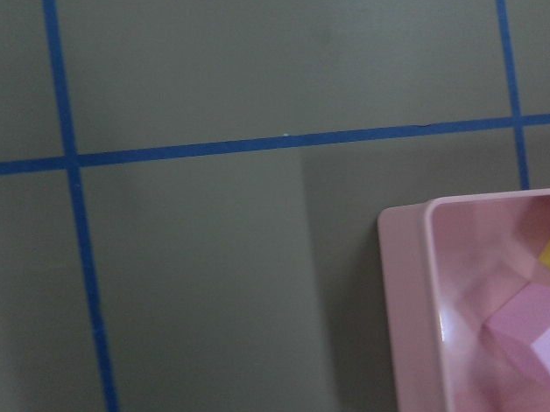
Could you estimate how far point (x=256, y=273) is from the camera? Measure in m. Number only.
0.354
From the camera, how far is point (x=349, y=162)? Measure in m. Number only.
0.363
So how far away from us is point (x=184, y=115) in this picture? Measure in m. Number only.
0.345
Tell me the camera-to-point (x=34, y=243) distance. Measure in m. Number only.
0.331
